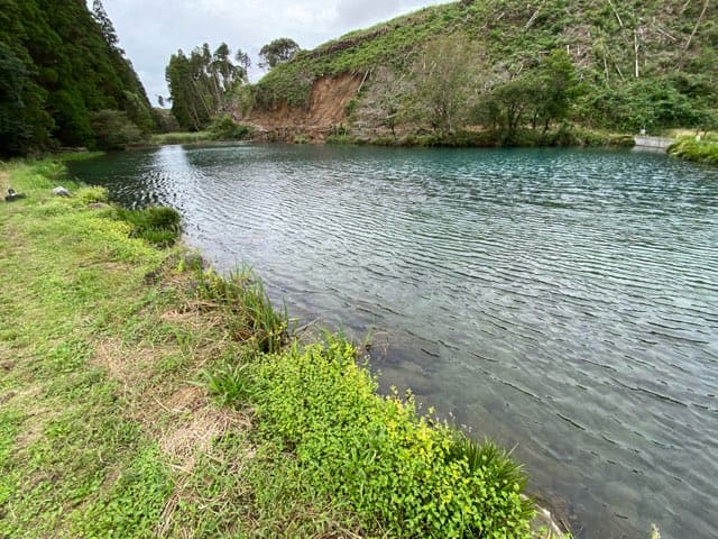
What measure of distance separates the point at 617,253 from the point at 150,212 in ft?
52.3

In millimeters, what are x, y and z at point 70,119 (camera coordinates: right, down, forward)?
(-36463, -18904, 40625)

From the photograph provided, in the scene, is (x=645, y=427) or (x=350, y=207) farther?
(x=350, y=207)

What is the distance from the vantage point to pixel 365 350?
5.78 m

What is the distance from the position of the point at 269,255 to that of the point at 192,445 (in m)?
7.55

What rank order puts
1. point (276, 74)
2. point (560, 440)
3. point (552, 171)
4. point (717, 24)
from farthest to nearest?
1. point (276, 74)
2. point (717, 24)
3. point (552, 171)
4. point (560, 440)

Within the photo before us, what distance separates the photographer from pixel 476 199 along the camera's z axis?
15.5 m

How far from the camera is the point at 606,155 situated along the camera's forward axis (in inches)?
1040

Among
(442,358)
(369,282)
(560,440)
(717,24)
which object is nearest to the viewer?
(560,440)

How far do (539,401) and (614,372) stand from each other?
5.05 feet

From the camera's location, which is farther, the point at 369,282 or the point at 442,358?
the point at 369,282

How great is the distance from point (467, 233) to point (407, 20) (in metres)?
70.7

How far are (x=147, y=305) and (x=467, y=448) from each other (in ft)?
19.4

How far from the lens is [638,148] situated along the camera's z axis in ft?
96.5

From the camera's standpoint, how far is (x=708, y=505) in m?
3.32

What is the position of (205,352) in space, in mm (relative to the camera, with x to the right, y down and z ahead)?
(-2292, 1234, 4816)

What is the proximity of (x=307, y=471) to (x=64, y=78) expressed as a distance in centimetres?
6037

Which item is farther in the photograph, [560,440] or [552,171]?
[552,171]

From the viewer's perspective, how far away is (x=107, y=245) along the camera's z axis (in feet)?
29.7

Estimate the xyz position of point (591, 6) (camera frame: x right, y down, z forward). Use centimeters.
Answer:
(3212, -3630, 4441)

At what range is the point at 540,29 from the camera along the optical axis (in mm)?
45750

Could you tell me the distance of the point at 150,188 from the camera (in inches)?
845

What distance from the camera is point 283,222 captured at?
13641 mm
